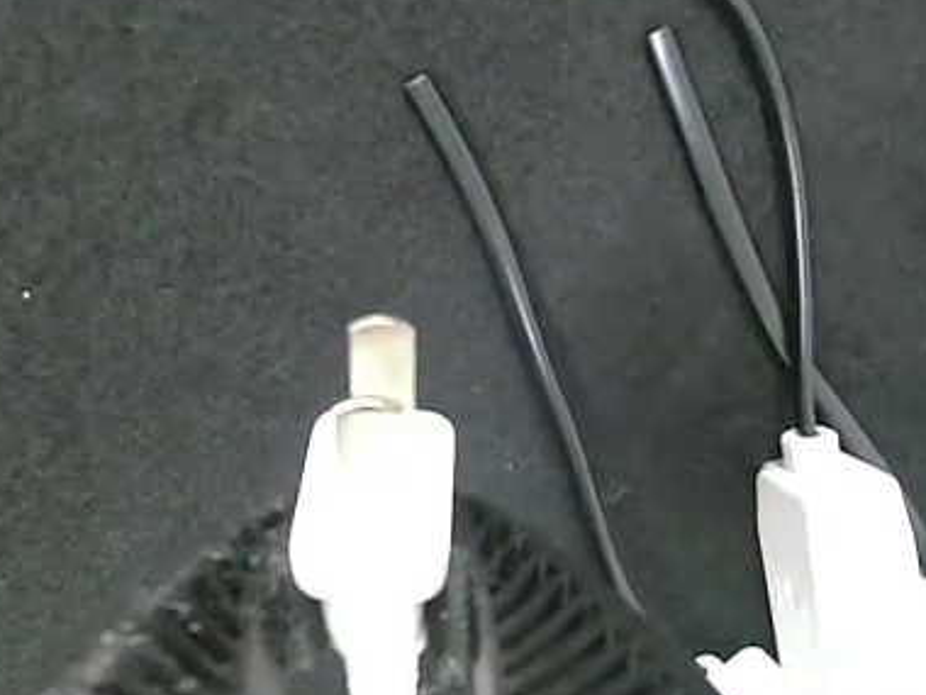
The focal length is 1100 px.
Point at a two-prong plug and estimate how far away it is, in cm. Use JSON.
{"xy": [371, 488], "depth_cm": 12.3}
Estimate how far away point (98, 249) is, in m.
0.19
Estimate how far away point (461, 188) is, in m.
0.20
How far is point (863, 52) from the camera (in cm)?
20.3
